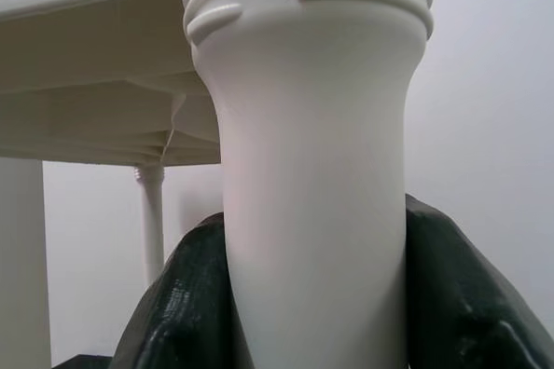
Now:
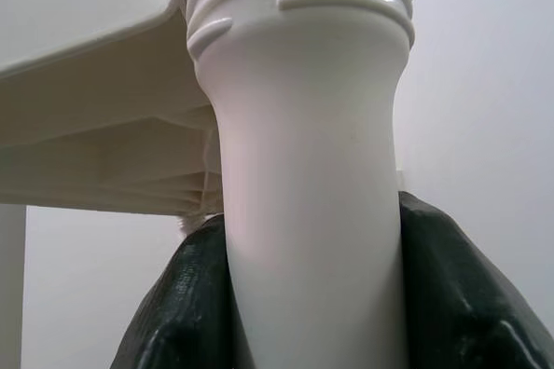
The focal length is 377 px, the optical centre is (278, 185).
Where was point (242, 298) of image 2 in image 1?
moved
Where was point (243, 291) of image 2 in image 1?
moved
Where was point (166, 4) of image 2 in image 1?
moved
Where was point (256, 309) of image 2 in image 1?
moved
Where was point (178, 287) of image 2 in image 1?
on the gripper
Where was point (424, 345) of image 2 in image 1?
on the gripper
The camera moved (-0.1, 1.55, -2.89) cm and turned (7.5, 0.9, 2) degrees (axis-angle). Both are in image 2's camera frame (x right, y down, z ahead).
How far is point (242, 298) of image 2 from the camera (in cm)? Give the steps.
Same point in image 1: it moved, so can't triangulate
Depth by eye ≈ 7.1 cm
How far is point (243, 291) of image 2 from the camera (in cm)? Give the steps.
Same point in image 1: it moved, so can't triangulate
Depth by eye ≈ 7.0 cm
